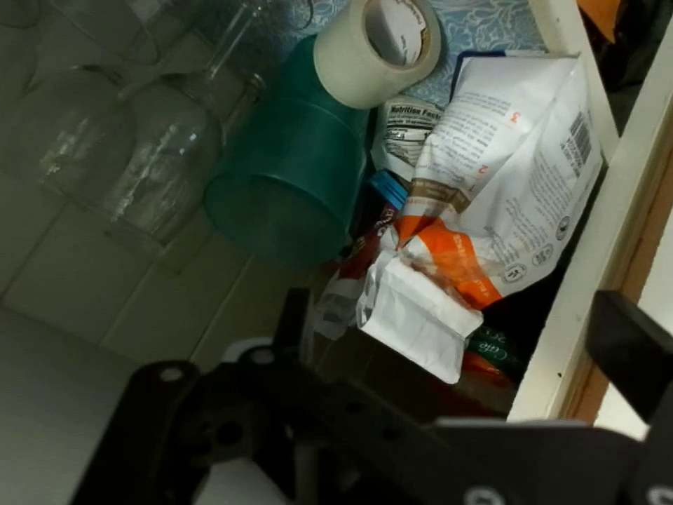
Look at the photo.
[request] Using depth, how far is the packet at pixel (495, 161) from point (275, 193) in cm? Just the number.
[reply] 11.8
[request] Using depth, how far is point (402, 120) from the tape roll at pixel (348, 64) in cm? Just the number.
[reply] 8.8
[request] Using depth, how far is point (280, 150) from the teal cup at pixel (291, 176) in cm? Just the number.
[reply] 1.8
[request] Using depth, how far is point (345, 376) from point (127, 315) in cm? Just the number.
[reply] 28.7
[request] Using depth, how far is point (256, 177) from point (158, 296) in cm? Just the number.
[reply] 23.7
